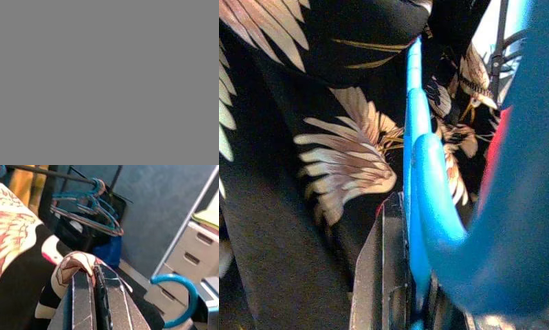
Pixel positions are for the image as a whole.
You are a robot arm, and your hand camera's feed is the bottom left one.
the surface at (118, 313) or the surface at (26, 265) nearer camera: the surface at (118, 313)
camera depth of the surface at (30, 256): 14.1 centimetres
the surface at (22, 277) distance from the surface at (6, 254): 2.1 centimetres
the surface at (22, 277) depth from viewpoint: 13.2 centimetres
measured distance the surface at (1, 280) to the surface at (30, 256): 2.0 centimetres
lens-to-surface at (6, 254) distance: 14.3 centimetres
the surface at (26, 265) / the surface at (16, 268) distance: 0.6 centimetres
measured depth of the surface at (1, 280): 13.4 centimetres
